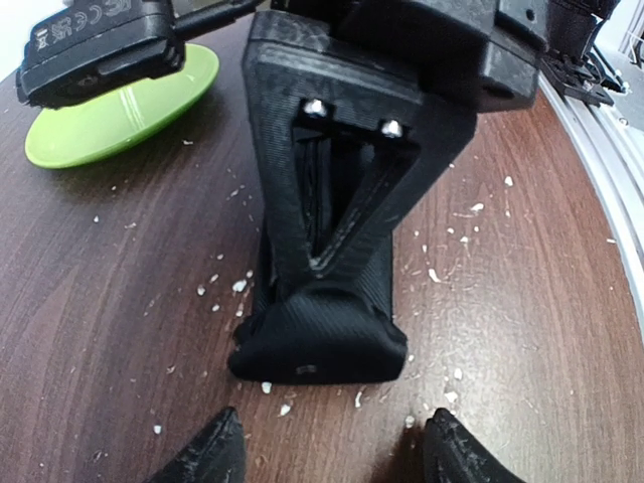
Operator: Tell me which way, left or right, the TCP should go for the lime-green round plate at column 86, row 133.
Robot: It's left for the lime-green round plate at column 86, row 133.
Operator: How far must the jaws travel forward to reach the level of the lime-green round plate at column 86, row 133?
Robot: About 13.7 cm, forward only.
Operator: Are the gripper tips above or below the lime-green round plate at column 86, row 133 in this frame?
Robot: The gripper tips appear below the lime-green round plate at column 86, row 133 in the frame.
